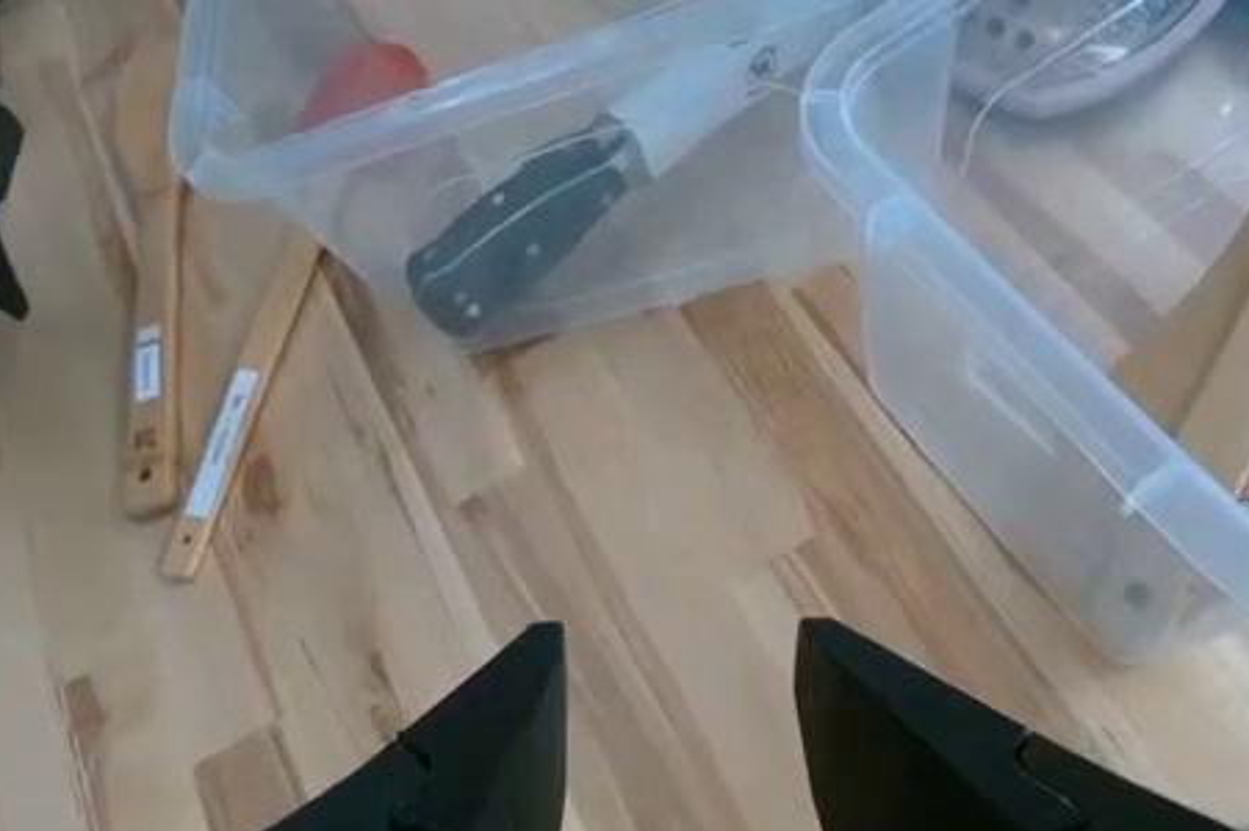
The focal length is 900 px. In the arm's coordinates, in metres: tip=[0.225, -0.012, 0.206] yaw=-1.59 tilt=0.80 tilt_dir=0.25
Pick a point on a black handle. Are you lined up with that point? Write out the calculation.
Black handle: pixel (516, 234)
Spot straight below the gripper: (808, 798)
Error right in the image ≈ -0.085 m
Error up in the image ≈ 0.192 m
Image right, in the arm's axes = (cos(yaw), sin(yaw)) = (cos(-1.59), sin(-1.59)) = (-0.019, -1.000)
Image up, in the arm's axes = (-sin(yaw), cos(yaw)) = (1.000, -0.019)
Move = error right × image right + error up × image up = -0.085 × (-0.019, -1.000) + 0.192 × (1.000, -0.019) = (0.194, 0.081) m
New position = tip + move = (0.225, -0.012) + (0.194, 0.081) = (0.419, 0.069) m
Distance to move = √(0.194² + 0.081²) = 0.210 m
Lined up (within 0.02 m)? 0.210 ≥ 0.02, so no
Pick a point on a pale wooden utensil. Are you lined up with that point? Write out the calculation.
Pale wooden utensil: pixel (294, 272)
Spot straight below the gripper: (808, 798)
Error right in the image ≈ -0.228 m
Error up in the image ≈ 0.249 m
Image right, in the arm's axes = (cos(yaw), sin(yaw)) = (cos(-1.59), sin(-1.59)) = (-0.019, -1.000)
Image up, in the arm's axes = (-sin(yaw), cos(yaw)) = (1.000, -0.019)
Move = error right × image right + error up × image up = -0.228 × (-0.019, -1.000) + 0.249 × (1.000, -0.019) = (0.253, 0.223) m
New position = tip + move = (0.225, -0.012) + (0.253, 0.223) = (0.478, 0.211) m
Distance to move = √(0.253² + 0.223²) = 0.337 m
Lined up (within 0.02 m)? 0.337 ≥ 0.02, so no
